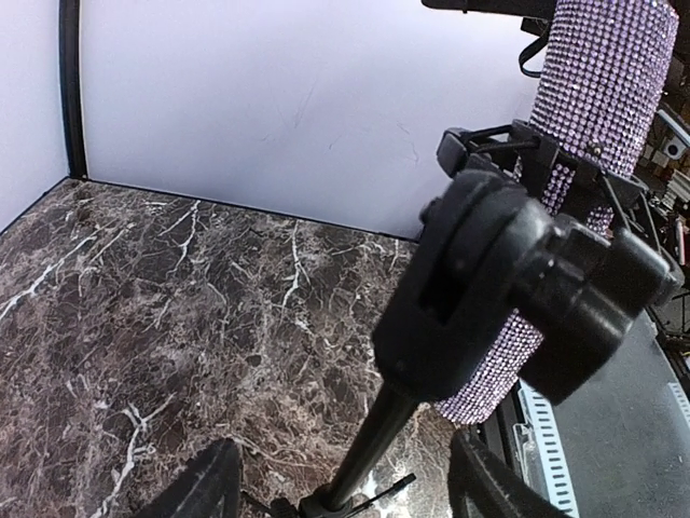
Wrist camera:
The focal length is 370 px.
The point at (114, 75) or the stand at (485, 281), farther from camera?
point at (114, 75)
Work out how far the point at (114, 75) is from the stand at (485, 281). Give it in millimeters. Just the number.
720
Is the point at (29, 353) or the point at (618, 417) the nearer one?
point at (29, 353)
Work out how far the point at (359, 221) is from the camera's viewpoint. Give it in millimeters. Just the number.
693
